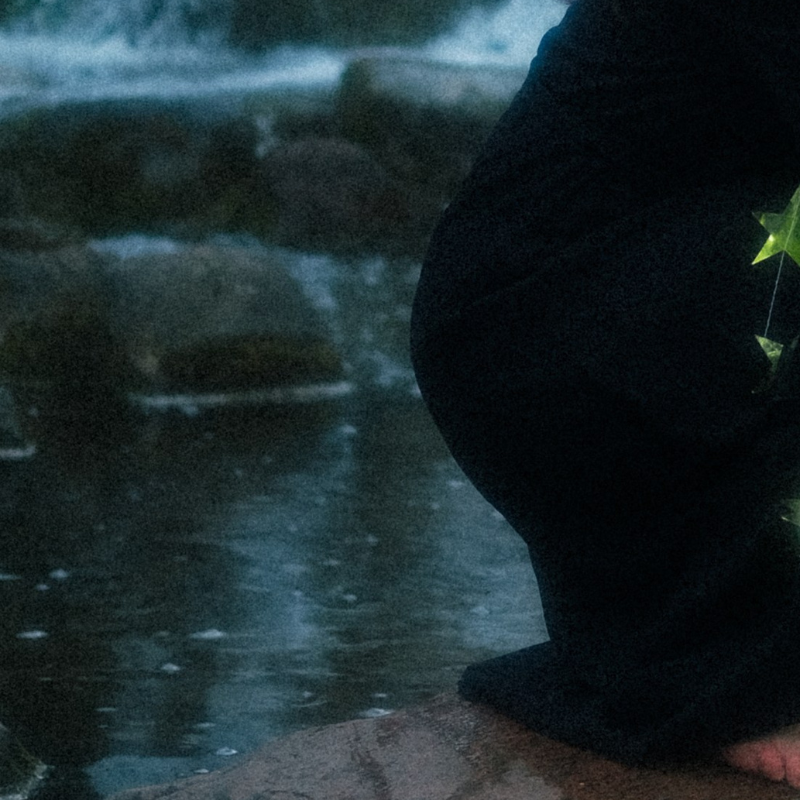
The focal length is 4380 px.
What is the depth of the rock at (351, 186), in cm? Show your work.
Edges: (265, 193), (411, 193)
True size ≈ 19.1 cm
Size in the image = 411 − 265 = 146 px
Depth = focal length × true size ÷ size in the image = 4380 × 19.1 ÷ 146 = 573.0 cm
